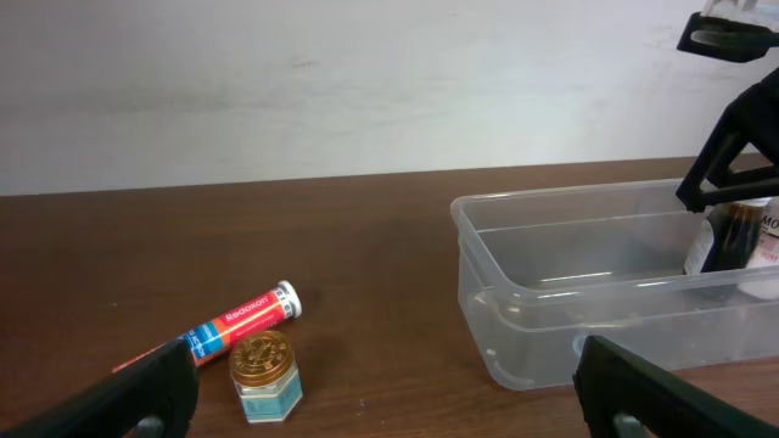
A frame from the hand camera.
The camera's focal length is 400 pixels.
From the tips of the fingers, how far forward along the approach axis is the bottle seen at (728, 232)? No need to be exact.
21 cm
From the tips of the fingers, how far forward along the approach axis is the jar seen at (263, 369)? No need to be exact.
11 cm
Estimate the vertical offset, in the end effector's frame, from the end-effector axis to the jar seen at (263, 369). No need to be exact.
12 cm down
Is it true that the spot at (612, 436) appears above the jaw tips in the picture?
No
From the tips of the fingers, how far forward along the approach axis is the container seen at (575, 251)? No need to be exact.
25 cm
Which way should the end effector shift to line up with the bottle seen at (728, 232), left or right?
Right
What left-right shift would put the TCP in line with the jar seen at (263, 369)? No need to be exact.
8 cm left
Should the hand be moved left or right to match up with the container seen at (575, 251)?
Right
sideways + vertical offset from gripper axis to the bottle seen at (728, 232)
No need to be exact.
27 cm right / 8 cm down
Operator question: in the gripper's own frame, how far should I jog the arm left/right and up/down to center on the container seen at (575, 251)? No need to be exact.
17 cm right / 12 cm down
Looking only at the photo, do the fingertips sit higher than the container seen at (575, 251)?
No
